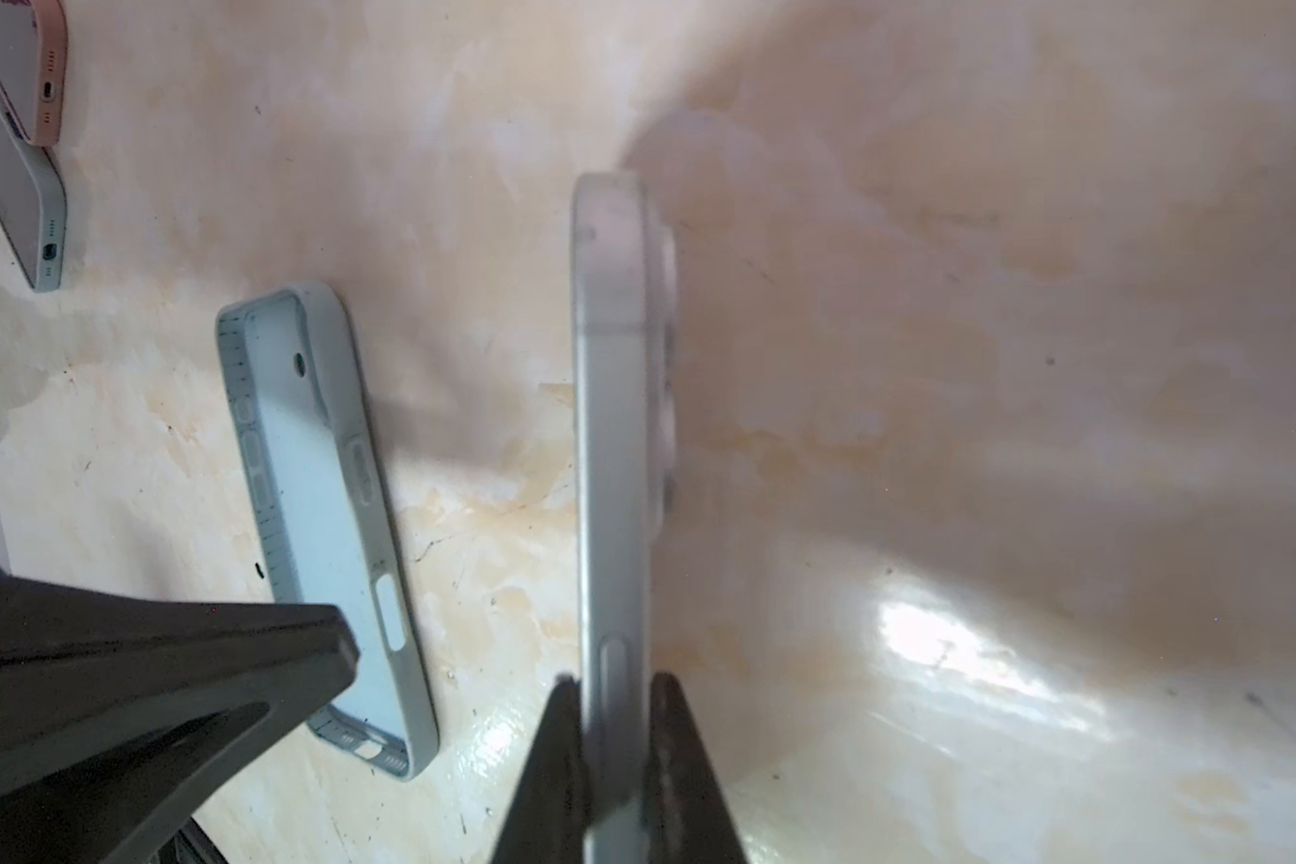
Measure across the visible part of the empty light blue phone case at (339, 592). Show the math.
True size: about 15.5 cm
Endpoints: (274, 292), (378, 770)
Size in pixels = sqrt((378 - 274)^2 + (770 - 292)^2) = 489 px
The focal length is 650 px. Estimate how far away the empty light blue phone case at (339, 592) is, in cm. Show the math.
Distance = focal length * true size / size in pixels = 650 * 15.5 / 489 = 20.6 cm
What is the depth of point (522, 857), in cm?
6.5
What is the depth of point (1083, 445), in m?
0.09
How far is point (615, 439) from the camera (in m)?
0.07
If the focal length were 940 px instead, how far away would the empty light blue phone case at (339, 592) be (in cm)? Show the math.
Distance = focal length * true size / size in pixels = 940 * 15.5 / 489 = 29.8 cm
